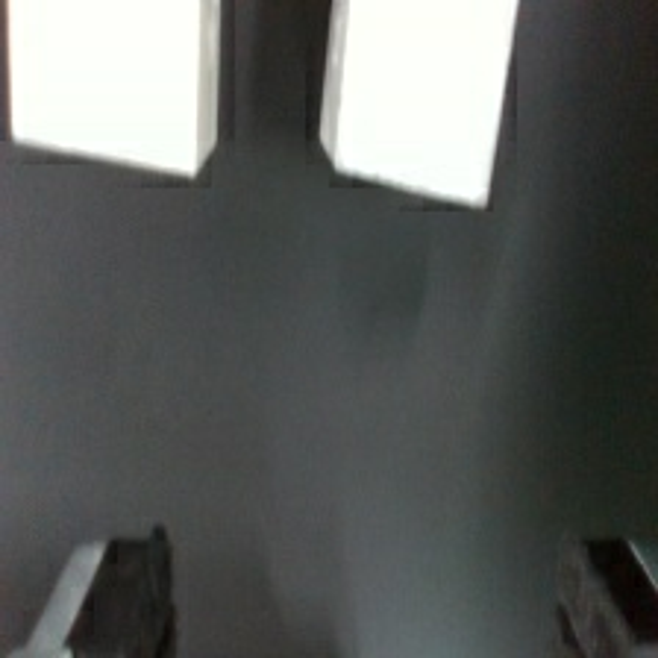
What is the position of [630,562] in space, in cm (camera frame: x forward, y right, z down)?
(7.6, 4.8, 2.2)

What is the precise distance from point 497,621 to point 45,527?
0.130 m

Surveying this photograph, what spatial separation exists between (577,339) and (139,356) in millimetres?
118

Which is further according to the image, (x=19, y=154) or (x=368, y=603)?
(x=368, y=603)

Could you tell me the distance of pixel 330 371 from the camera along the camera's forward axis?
124 millimetres

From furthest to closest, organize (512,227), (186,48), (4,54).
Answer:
(512,227) > (4,54) > (186,48)

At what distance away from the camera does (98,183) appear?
0.358ft

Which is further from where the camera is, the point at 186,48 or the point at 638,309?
the point at 638,309

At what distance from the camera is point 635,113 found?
0.122m

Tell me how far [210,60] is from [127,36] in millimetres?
19

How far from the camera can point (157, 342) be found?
0.384ft

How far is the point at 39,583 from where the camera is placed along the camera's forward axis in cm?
12.4

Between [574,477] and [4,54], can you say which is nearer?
[4,54]

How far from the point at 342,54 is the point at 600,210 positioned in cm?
8.2

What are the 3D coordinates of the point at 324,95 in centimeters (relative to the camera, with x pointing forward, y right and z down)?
(10.8, -0.2, -3.0)

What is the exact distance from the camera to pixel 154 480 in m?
0.123

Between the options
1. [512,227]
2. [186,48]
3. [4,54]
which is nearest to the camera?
[186,48]

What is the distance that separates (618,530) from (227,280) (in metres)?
0.124

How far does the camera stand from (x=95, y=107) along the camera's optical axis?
0.078 meters

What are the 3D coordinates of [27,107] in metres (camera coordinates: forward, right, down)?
(0.077, -0.051, -0.020)

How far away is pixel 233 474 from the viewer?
126mm

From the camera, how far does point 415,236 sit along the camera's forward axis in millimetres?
120

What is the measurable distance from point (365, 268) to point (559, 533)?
77mm
